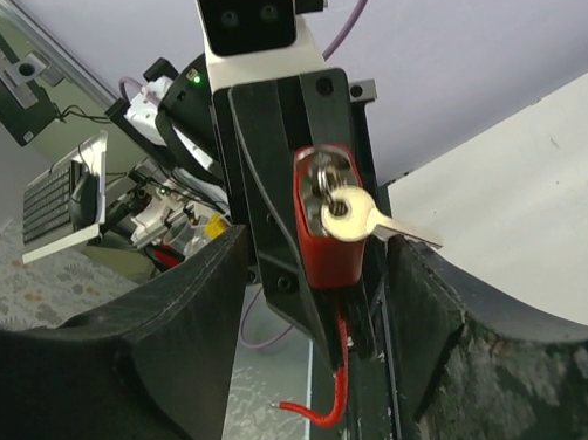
Which way is the silver key at (x=363, y=220), left or right of the gripper jaws? Reply in plain English.
=> To grasp the silver key at (x=363, y=220), the jaws have to slide right.
Distance, please: fingertips to the red lock at (x=323, y=167). A rough figure will do. Reply in plain English.
=> The distance separating the red lock at (x=323, y=167) from the fingertips is 3 cm.
